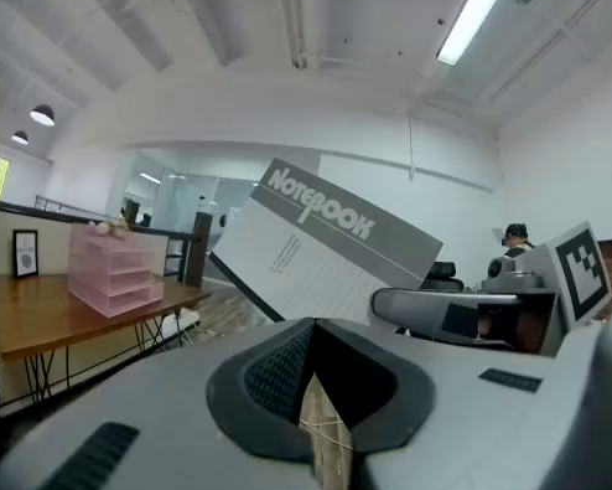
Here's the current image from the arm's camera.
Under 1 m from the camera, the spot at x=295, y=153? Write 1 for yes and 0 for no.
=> 0
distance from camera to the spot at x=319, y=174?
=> The spot at x=319, y=174 sits 1.88 m from the camera.
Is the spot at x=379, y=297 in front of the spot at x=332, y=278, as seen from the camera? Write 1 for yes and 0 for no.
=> 1
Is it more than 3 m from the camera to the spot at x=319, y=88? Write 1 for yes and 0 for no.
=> 0
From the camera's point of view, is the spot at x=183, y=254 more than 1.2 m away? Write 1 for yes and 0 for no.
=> 1
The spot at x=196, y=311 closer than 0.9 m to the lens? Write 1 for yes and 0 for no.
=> 0
